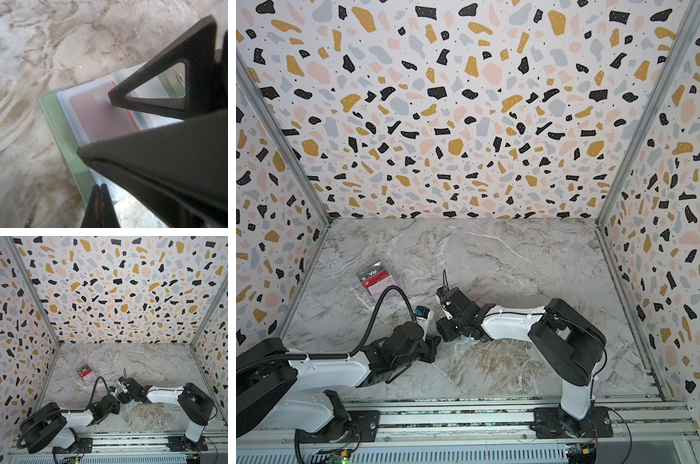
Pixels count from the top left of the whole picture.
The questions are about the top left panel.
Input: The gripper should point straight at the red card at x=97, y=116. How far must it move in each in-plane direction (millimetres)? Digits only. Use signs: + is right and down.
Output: [-1, -38]
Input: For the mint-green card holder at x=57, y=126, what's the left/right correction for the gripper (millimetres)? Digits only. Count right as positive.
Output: -34
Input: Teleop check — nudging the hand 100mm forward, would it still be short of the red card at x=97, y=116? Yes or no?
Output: No.
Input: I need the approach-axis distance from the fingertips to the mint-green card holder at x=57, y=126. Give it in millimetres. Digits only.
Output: 35
